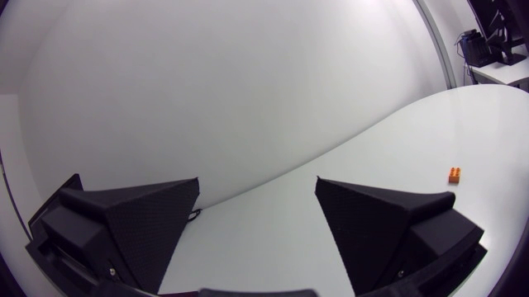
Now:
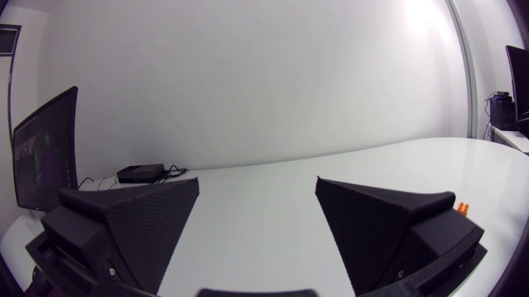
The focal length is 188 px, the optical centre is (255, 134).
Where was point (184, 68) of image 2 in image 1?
[168, 118]
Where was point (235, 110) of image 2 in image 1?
[228, 142]
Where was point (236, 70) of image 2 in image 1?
[216, 104]
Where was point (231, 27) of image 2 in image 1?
[198, 65]
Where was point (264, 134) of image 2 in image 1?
[261, 154]
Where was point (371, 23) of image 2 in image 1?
[327, 14]
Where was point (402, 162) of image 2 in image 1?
[395, 138]
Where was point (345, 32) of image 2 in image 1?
[305, 32]
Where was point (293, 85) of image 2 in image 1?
[273, 101]
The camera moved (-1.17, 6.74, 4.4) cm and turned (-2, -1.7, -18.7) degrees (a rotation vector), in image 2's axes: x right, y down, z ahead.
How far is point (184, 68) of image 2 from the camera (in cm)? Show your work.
In image 1: (168, 118)
Lens distortion: too large to triangulate
Depth ~ 75.0 cm
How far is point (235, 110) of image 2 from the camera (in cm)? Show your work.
In image 1: (228, 142)
Lens distortion: small
Without the rotation = (228, 142) rotated by (2, 1.7, 18.7) degrees = (234, 127)
Shift in y = 127 - 110 = 17 px
Pixels from centre = 127 - 134 = -7 px
Depth = (focal length * move down - pixels from centre * move ahead) / shift = (188 * 6.74 - (-7) * 4.4) / 17 = (1267.12 - (-30.8)) / 17 = 1297.92 / 17 = 76.3 cm
